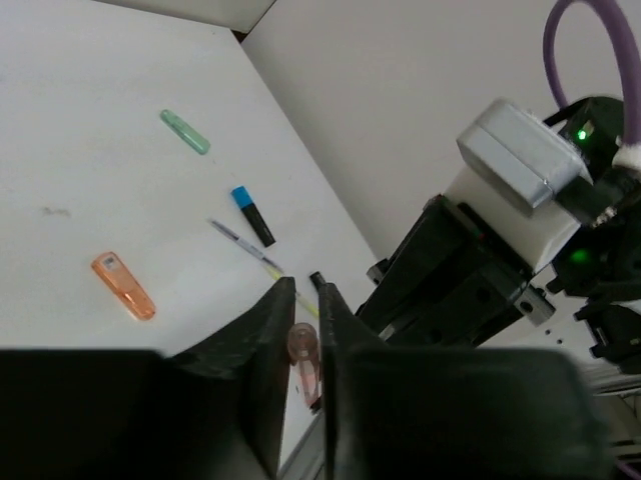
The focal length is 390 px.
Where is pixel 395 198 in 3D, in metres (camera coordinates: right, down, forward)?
(0.166, -0.100, 0.876)

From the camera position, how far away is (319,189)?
83.4cm

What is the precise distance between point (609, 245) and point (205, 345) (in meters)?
0.269

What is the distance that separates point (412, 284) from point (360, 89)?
72.3 centimetres

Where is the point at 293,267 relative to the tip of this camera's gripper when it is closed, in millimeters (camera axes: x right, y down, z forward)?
(-38, 24, 510)

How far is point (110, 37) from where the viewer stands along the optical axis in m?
0.581

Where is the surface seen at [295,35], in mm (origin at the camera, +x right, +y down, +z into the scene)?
(-54, -457, 857)

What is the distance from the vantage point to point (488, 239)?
0.192 metres

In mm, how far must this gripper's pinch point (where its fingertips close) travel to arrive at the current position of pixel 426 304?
84

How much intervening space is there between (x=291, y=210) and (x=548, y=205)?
58.4 cm

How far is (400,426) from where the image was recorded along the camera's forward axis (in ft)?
0.099

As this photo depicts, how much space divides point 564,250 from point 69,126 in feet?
1.738

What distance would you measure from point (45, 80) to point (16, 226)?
207mm

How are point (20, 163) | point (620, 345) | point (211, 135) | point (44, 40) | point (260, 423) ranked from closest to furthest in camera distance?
point (260, 423) < point (20, 163) < point (620, 345) < point (44, 40) < point (211, 135)

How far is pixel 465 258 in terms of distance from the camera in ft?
0.630

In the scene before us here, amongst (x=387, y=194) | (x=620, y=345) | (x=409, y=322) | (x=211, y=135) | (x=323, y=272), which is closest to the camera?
(x=409, y=322)

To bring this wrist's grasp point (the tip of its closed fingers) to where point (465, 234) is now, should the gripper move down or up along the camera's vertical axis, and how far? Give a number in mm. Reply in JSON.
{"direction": "up", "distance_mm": 21}

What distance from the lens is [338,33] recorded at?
0.813m

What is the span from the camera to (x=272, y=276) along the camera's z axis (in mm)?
610

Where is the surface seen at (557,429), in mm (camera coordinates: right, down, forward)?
(18, 14, 30)

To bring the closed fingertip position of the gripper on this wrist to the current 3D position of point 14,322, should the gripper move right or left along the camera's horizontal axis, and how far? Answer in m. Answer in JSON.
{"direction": "left", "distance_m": 0.263}

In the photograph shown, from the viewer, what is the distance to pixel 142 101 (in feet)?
1.878

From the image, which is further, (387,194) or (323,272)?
(387,194)

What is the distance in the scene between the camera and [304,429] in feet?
1.723

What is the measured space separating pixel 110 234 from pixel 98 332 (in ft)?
0.377

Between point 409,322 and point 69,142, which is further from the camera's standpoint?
point 69,142

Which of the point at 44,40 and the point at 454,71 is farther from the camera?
the point at 454,71
